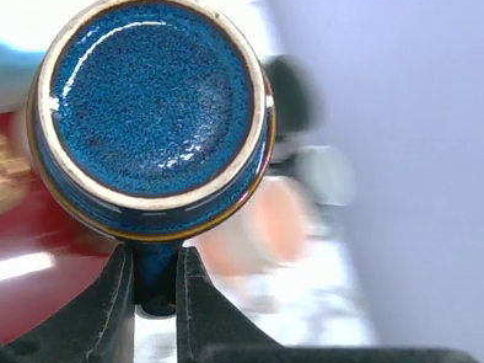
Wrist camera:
In a left-to-right scan of the image, is the dark blue mug met after or before the midpoint?
1. after
2. before
2. before

Which side of the frame, right or left, holds the dark blue mug?
1. left
2. right
1. left

